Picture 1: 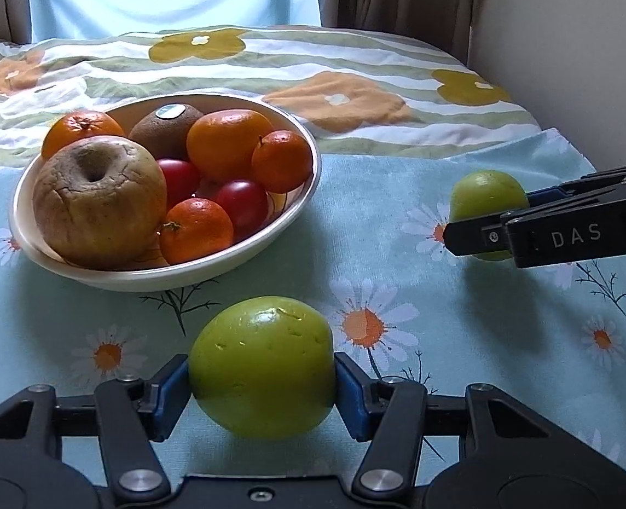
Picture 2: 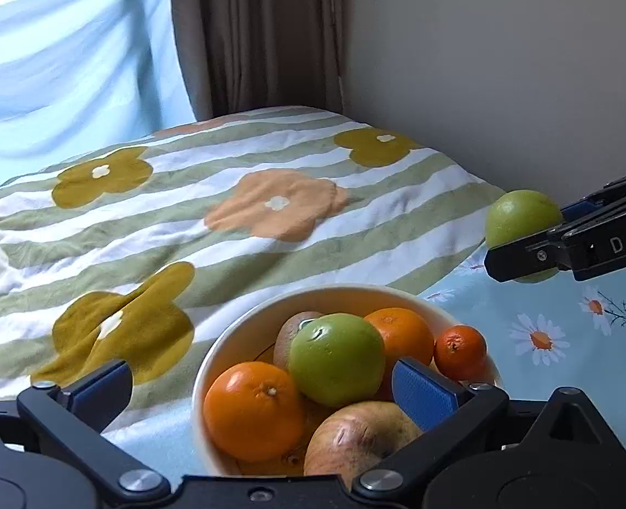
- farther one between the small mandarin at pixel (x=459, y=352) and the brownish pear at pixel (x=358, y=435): the small mandarin
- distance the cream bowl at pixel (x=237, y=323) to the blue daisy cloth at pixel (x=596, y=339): 327 mm
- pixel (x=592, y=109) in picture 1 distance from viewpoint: 758 mm
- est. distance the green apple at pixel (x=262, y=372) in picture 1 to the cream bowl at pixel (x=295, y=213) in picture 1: 104 mm
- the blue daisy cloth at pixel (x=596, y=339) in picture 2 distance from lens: 312 mm
